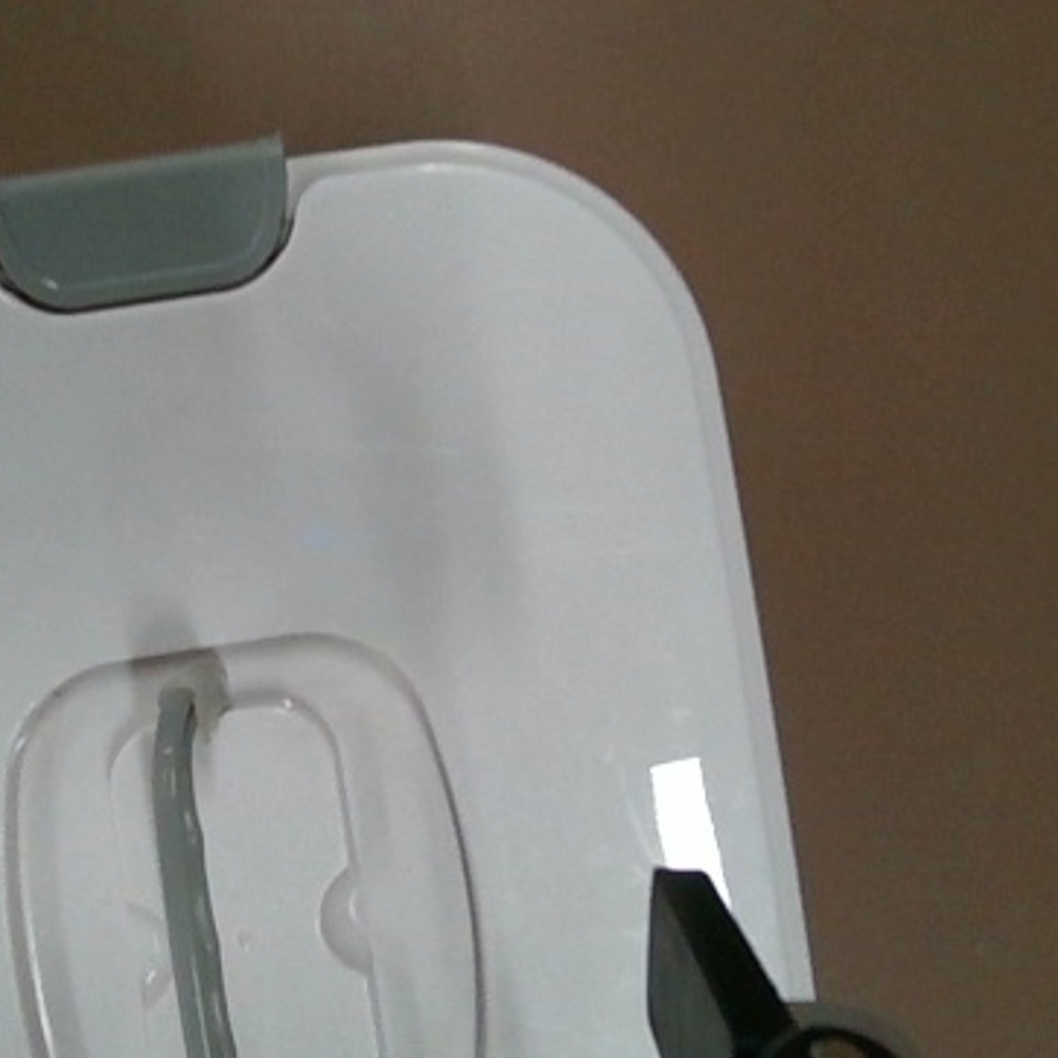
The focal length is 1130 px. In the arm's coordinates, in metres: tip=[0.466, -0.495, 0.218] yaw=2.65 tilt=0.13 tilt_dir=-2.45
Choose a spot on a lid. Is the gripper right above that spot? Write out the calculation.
Lid: pixel (400, 488)
Going straight down, the gripper lands at: (323, 809)
Gap right in the picture ~ 0.018 m
Gap up in the picture ~ 0.068 m
Picture right, in the arm's axes = (cos(yaw), sin(yaw)) = (cos(2.65), sin(2.65)) = (-0.882, 0.472)
Picture up, in the arm's axes = (-sin(yaw), cos(yaw)) = (-0.472, -0.882)
Move = gap right * picture right + gap up * picture up = 0.018 * (-0.882, 0.472) + 0.068 * (-0.472, -0.882) = (-0.048, -0.051) m
Goal = tip + move = (0.466, -0.495) + (-0.048, -0.051) = (0.418, -0.546) m
Distance to move = sqrt((-0.048)**2 + (-0.051)**2) = 0.070 m
Lined up (within 0.02 m)? 0.070 >= 0.02, so no
